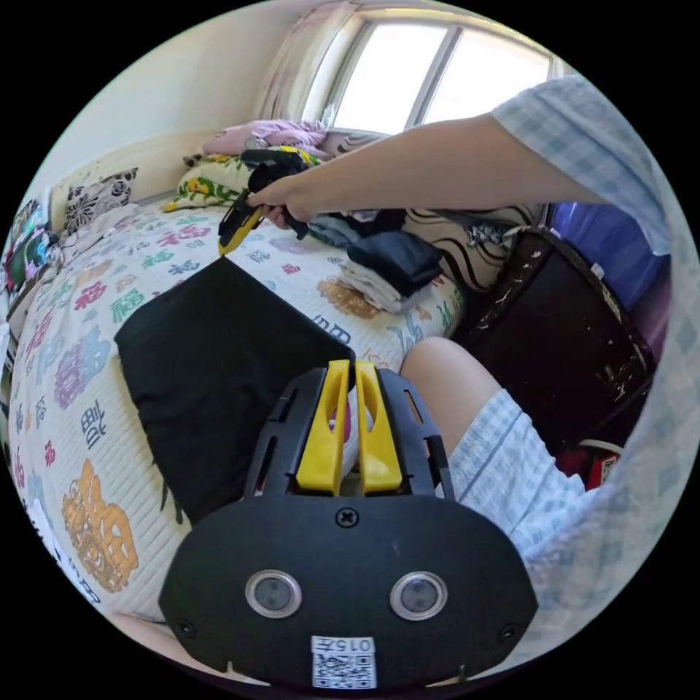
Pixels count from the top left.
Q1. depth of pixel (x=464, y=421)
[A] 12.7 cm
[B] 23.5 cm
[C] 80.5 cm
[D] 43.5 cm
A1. B

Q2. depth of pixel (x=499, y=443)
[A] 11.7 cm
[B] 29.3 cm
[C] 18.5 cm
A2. C

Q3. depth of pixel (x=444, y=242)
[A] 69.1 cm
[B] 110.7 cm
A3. A

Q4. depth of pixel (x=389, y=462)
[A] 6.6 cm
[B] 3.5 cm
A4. A

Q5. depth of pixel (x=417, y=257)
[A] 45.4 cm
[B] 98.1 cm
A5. A

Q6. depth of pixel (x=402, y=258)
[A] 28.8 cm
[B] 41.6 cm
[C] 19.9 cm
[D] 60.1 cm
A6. B

